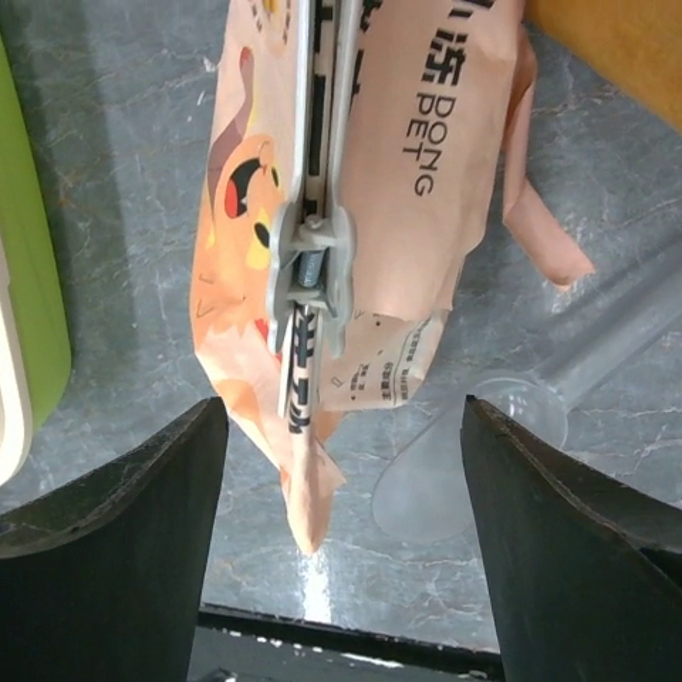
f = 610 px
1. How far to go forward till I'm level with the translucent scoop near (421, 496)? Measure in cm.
8.8 centimeters
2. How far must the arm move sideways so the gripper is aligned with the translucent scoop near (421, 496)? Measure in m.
0.048 meters to the right
